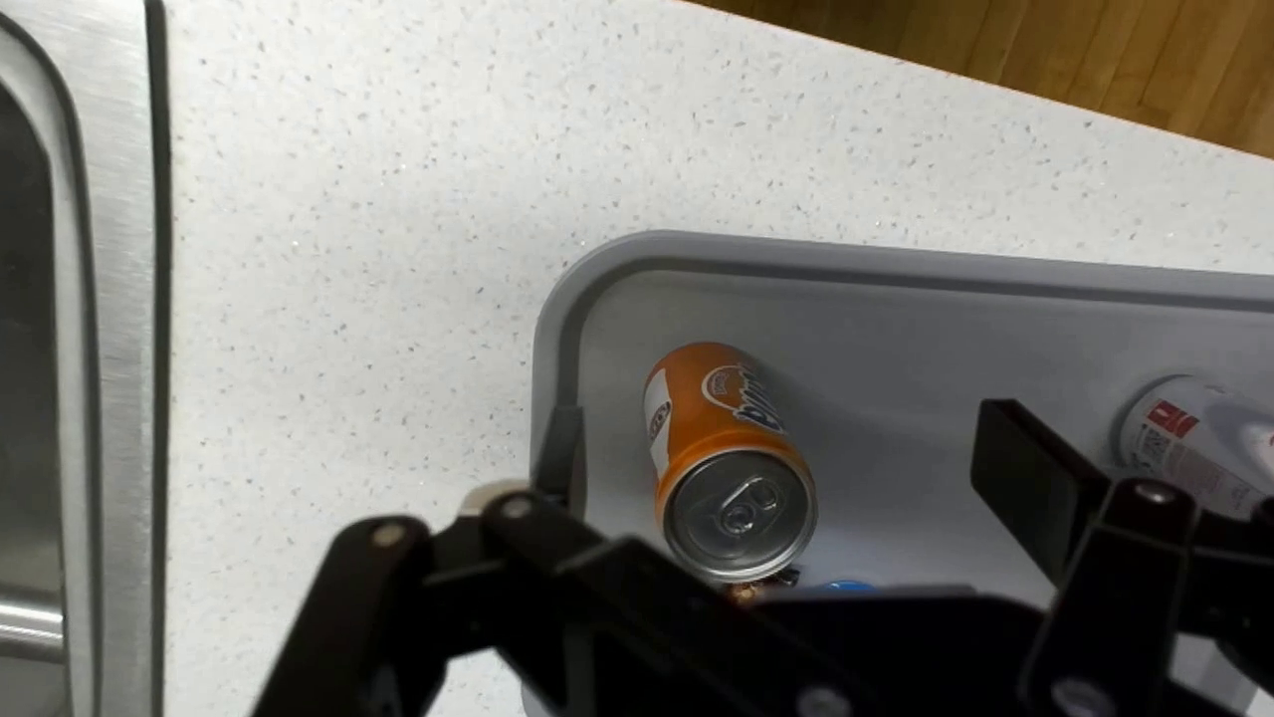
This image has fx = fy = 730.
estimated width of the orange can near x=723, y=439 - 5.0 cm
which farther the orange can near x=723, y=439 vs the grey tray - the grey tray
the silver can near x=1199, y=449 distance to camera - 31.6 cm
